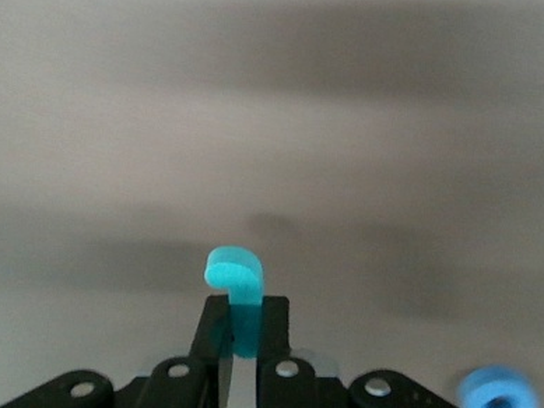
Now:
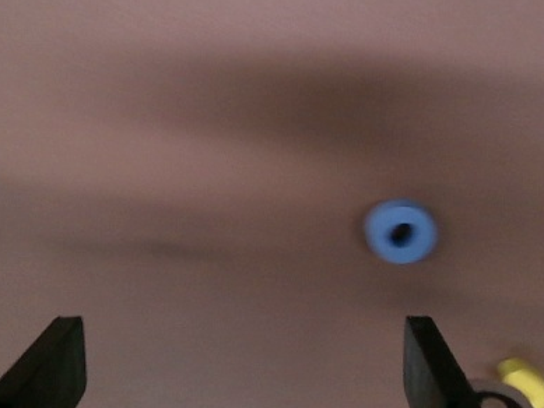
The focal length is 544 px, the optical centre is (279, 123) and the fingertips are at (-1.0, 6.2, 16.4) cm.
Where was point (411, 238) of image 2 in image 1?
out of view
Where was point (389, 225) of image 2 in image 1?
[485, 401]
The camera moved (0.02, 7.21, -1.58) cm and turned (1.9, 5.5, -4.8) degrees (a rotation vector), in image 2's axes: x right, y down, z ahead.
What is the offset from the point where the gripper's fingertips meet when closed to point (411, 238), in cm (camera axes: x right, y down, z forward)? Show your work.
In image 1: out of view, so can't triangulate
Depth by eye ≈ 21.8 cm
Right of the camera = (x − centre x) × depth ÷ focal length = (411 − 279) × 21.8 ÷ 544 = 5.3 cm
Down from the camera = (y − centre y) × depth ÷ focal length = (238 − 123) × 21.8 ÷ 544 = 4.6 cm
Offset = (right, down, depth) − fingertips = (5.3, 4.6, 21.8) − (-1.0, 6.2, 16.4) = (6.3, -1.6, 5.4) cm
Between the fingers? no
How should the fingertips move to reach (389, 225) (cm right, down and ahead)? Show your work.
In image 1: (485, 401)
Lens distortion: small
Without the rotation = (485, 401) rotated by (-1.9, -5.5, 4.8) degrees = (406, 430)
Disparity in y = 430 − 225 = 205 px
Pixels from centre = 430 − 123 = 307 px
Depth = (focal length × move down − pixels from centre × move ahead) ÷ disparity = (544 × 7.21 − 307 × (-1.58)) ÷ 205 = (3922.24 − (-485.06)) ÷ 205 = 4407.3 ÷ 205 = 21.5 cm
Right of the camera = (x − centre x) × depth ÷ focal length = (389 − 279) × 21.5 ÷ 544 = 4.3 cm
Down from the camera = (y − centre y) × depth ÷ focal length = (225 − 123) × 21.5 ÷ 544 = 4.0 cm
Offset = (right, down, depth) − fingertips = (4.3, 4.0, 21.5) − (-1.0, 6.2, 16.4) = (5.3, -2.2, 5.1) cm
Between the fingers? no
